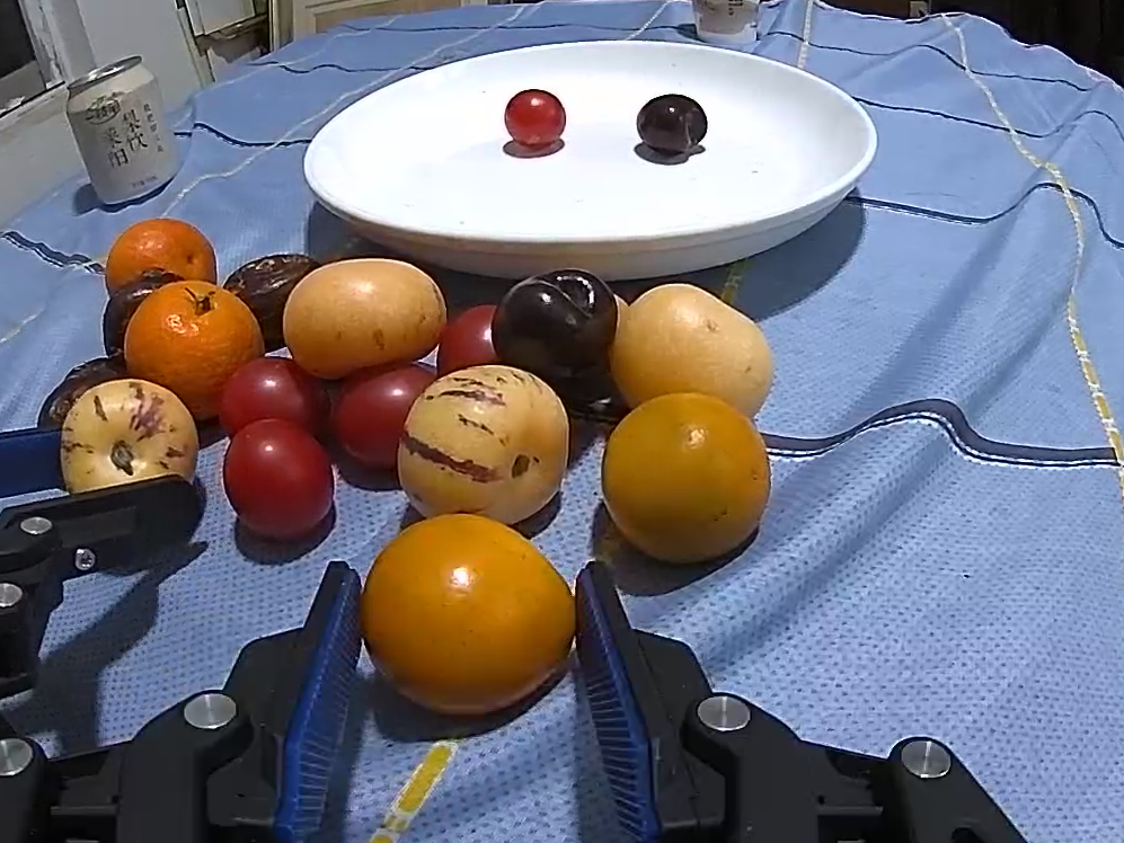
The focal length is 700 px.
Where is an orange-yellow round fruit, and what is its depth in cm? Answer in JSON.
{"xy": [469, 614], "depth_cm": 11.0}
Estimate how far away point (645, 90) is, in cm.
36.6
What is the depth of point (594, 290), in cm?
16.9
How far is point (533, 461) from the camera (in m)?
0.152
